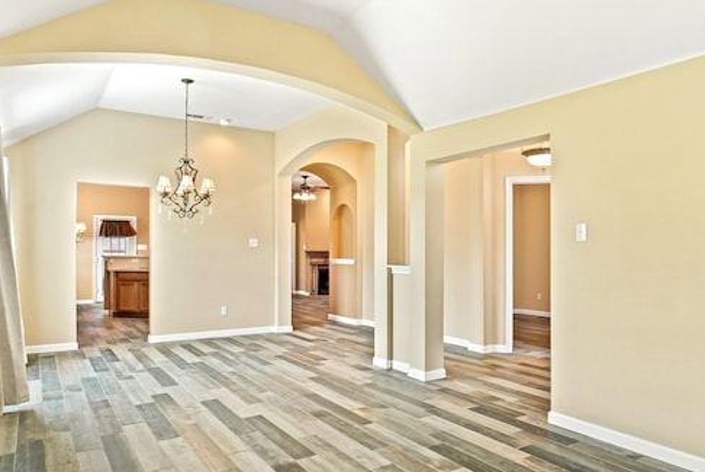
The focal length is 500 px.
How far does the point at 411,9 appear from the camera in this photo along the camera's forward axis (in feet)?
12.0

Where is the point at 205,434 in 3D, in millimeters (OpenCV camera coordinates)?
(-1043, 1413, 3557)

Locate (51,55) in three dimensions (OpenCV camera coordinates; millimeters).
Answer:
(-1926, -1153, 3251)

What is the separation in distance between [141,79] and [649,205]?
4.98 metres

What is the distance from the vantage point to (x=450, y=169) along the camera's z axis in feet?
22.3

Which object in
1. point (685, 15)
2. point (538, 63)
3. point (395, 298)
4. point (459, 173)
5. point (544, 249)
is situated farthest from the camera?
point (544, 249)

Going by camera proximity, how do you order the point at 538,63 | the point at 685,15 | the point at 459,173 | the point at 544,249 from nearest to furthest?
1. the point at 685,15
2. the point at 538,63
3. the point at 459,173
4. the point at 544,249

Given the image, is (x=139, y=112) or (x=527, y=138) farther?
(x=139, y=112)

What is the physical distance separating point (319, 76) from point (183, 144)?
378cm

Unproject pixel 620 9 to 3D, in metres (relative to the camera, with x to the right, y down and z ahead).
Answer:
(1.57, -1.33, 2.85)

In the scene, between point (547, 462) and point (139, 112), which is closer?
point (547, 462)

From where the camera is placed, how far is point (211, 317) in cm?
748

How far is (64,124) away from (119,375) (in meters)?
3.46

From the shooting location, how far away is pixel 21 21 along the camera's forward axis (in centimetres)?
299

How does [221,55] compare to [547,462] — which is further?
[221,55]

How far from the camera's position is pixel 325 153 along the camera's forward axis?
8652 millimetres

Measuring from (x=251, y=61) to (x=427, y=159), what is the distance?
1985mm

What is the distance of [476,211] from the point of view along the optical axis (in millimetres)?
6535

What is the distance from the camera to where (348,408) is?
4101 mm

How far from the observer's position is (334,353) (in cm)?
633

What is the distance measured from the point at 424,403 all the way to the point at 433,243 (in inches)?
64.8

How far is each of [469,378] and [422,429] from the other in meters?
1.60

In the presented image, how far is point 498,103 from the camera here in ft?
13.4
